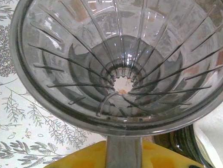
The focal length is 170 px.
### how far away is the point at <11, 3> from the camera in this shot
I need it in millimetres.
Around 327 millimetres.

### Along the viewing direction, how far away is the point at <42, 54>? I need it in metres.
The point at <42, 54> sits about 0.098 metres away.

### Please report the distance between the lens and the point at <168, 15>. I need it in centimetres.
Close to 12.6 centimetres.

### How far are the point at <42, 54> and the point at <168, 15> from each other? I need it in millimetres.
~94 millimetres

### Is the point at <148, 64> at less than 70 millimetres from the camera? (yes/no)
no

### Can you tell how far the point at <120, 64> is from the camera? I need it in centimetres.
Roughly 16.1 centimetres.

